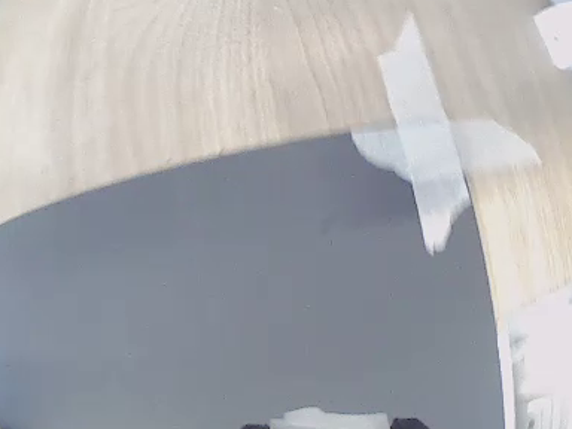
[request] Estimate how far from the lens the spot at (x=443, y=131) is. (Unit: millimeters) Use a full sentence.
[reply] The spot at (x=443, y=131) has a depth from the camera of 202 millimeters.
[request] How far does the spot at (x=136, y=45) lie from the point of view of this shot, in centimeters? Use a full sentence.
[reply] Seen from the camera, the spot at (x=136, y=45) lies at a depth of 18.8 centimeters.
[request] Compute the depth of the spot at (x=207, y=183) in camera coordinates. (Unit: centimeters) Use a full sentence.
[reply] The distance from the camera to the spot at (x=207, y=183) is 18.6 centimeters.
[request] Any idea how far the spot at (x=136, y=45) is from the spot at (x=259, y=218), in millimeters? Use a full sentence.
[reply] The segment joining the spot at (x=136, y=45) and the spot at (x=259, y=218) has a length of 117 millimeters.
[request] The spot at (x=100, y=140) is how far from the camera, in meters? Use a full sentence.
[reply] Along the camera's viewing axis, the spot at (x=100, y=140) is 0.181 meters out.
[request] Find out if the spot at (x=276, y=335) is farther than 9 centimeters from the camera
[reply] Yes
